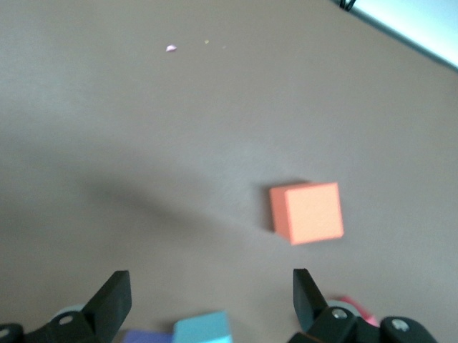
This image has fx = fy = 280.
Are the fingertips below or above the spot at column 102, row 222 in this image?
The fingertips appear below the spot at column 102, row 222 in the image.
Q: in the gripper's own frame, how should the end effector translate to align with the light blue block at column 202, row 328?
Translate 0.8 inches left and 5.4 inches down.
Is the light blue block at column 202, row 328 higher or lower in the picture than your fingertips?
In the picture, the light blue block at column 202, row 328 appears lower than the fingertips.
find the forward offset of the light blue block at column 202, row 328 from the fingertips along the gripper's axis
About 5.5 inches, forward only.
